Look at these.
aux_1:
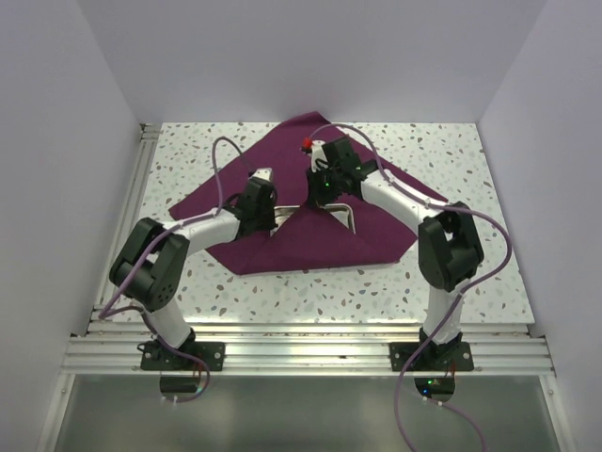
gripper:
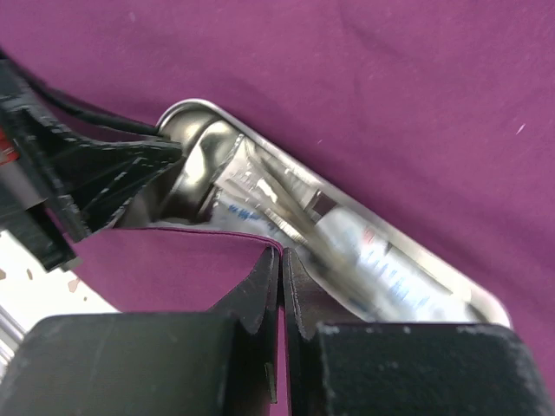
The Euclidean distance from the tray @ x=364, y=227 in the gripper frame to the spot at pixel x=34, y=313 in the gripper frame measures 35.0 centimeters.
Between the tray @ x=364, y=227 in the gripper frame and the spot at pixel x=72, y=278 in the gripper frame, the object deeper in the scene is the spot at pixel x=72, y=278 in the gripper frame.
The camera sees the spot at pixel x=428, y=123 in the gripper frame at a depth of 20.9 centimeters.
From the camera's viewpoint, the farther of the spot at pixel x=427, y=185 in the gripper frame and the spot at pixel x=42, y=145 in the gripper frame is the spot at pixel x=427, y=185 in the gripper frame.
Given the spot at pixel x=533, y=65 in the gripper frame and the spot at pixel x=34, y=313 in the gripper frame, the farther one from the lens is the spot at pixel x=34, y=313 in the gripper frame.
